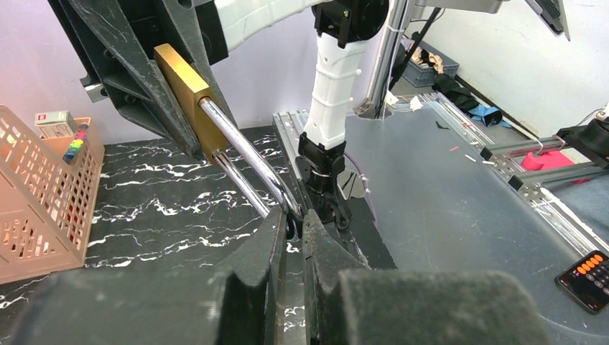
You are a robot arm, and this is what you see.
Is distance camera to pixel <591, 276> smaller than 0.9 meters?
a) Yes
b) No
a) Yes
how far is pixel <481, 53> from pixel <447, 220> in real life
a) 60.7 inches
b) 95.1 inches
b) 95.1 inches
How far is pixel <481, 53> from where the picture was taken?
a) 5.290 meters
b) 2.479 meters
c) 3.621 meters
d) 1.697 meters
b) 2.479 meters
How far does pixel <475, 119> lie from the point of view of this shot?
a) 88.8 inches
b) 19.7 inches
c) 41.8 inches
a) 88.8 inches
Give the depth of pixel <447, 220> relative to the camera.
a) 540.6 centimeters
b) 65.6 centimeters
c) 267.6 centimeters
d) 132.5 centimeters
b) 65.6 centimeters
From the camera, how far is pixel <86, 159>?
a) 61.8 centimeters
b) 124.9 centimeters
a) 61.8 centimeters
